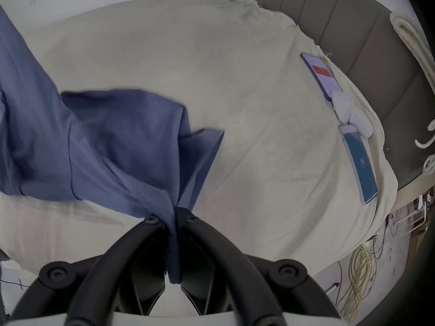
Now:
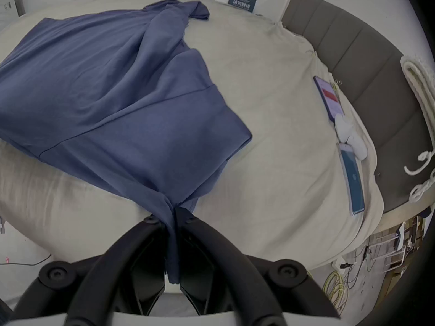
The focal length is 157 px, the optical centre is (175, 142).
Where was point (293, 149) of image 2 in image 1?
[288, 150]
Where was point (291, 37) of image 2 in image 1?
[270, 15]
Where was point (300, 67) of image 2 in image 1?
[284, 46]
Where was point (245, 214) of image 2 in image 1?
[236, 240]
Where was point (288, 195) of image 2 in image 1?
[285, 208]
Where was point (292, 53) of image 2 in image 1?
[273, 32]
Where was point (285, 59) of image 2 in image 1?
[267, 42]
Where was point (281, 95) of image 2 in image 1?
[266, 87]
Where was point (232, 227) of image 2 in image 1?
hidden
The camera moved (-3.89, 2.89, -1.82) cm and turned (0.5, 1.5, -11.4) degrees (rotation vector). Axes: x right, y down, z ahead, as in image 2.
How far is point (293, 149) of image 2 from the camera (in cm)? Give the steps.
Match in image 1: (288, 150)
Lens distortion: too large to triangulate
Depth ≈ 18.6 cm
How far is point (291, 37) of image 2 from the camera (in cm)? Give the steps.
Match in image 1: (270, 15)
Lens distortion: too large to triangulate
Depth ≈ 46.4 cm
